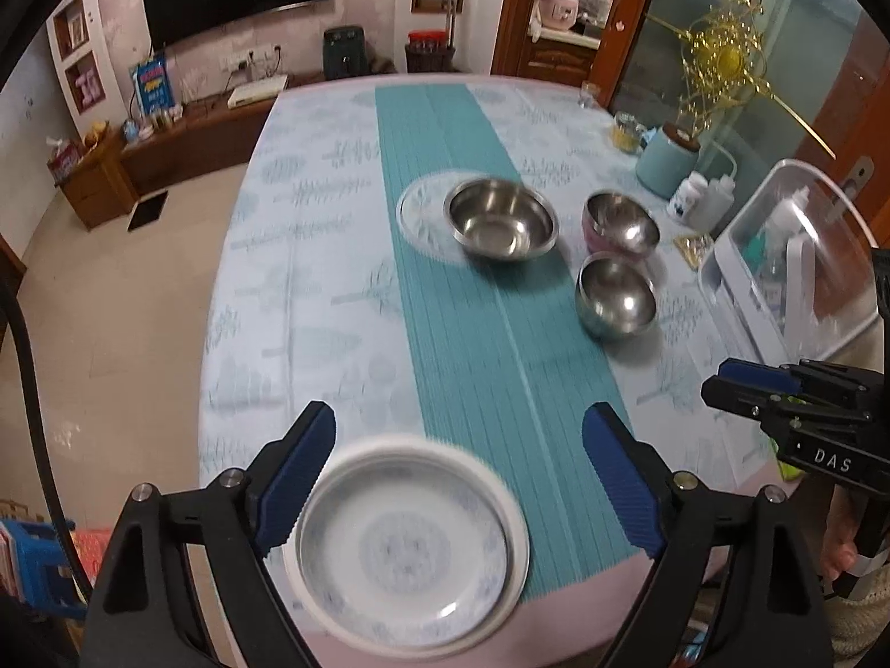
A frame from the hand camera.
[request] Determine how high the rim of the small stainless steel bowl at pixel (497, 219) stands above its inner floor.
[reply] 4.8 cm.
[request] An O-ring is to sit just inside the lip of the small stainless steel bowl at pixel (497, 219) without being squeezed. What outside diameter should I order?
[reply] 13.7 cm.
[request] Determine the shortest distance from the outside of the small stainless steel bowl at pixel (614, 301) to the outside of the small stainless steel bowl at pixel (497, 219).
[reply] 4.7 cm.
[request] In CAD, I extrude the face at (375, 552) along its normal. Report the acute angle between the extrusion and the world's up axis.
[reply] 2°.
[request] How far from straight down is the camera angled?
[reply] 28°.
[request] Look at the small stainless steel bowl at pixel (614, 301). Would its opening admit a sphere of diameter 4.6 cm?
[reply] Yep.
